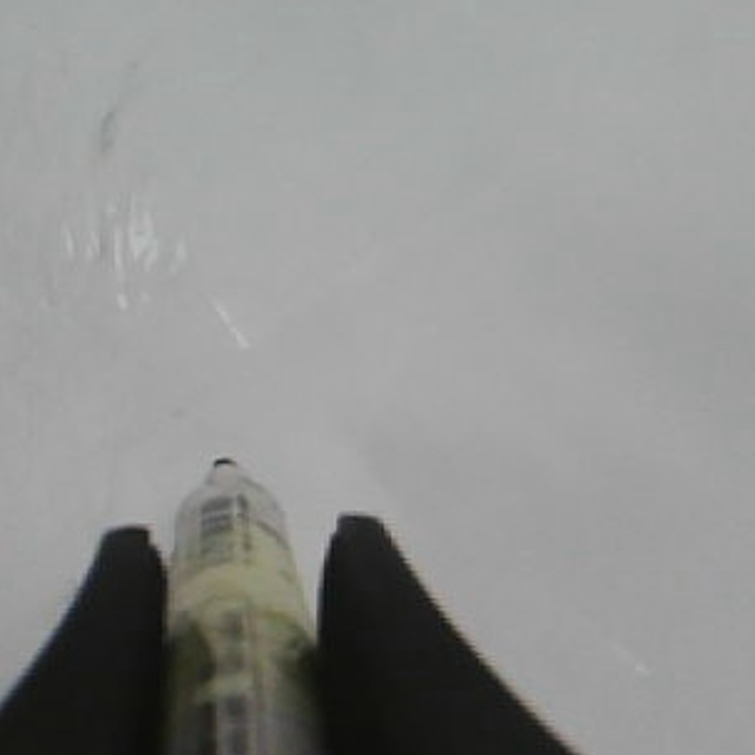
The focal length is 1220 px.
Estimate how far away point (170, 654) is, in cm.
9.6
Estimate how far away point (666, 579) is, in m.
0.210
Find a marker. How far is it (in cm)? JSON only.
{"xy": [230, 576], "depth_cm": 10.5}
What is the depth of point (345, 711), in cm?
9.1
